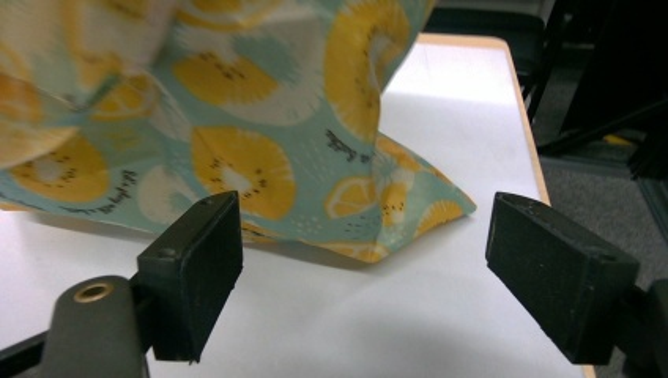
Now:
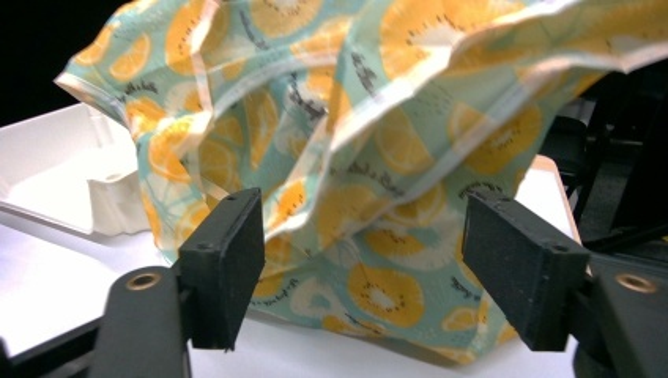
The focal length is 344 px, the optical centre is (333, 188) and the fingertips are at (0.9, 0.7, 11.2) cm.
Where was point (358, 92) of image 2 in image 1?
out of view
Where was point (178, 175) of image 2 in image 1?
out of view
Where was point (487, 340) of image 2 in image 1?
[404, 232]
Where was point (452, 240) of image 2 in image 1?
[317, 64]
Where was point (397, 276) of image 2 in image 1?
[245, 139]
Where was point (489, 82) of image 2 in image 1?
out of view
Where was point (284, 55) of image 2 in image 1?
out of view
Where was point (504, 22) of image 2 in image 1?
out of view
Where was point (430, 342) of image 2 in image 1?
[317, 237]
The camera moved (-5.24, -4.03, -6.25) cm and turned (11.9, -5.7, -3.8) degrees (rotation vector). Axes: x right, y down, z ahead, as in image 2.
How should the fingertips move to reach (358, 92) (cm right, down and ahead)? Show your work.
Same point in image 1: out of view, so can't triangulate
Depth ≈ 13.0 cm
Right of the camera = (x − centre x) × depth ÷ focal length = (358 − 333) × 13.0 ÷ 344 = 0.9 cm
Down from the camera = (y − centre y) × depth ÷ focal length = (92 − 188) × 13.0 ÷ 344 = -3.6 cm
From the fingertips = (right, down, depth) − fingertips = (0.9, -3.6, 13.0) − (0.9, 0.7, 11.2) = (0.0, -4.3, 1.8) cm
Would the fingertips close on that exact spot? no
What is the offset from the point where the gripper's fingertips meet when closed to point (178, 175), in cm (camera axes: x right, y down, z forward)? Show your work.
Same point in image 1: out of view, so can't triangulate
Depth ≈ 20.3 cm
Right of the camera = (x − centre x) × depth ÷ focal length = (178 − 333) × 20.3 ÷ 344 = -9.1 cm
Down from the camera = (y − centre y) × depth ÷ focal length = (175 − 188) × 20.3 ÷ 344 = -0.8 cm
From the fingertips = (right, down, depth) − fingertips = (-9.1, -0.8, 20.3) − (0.9, 0.7, 11.2) = (-10.0, -1.5, 9.1) cm
Would the fingertips close on that exact spot? no
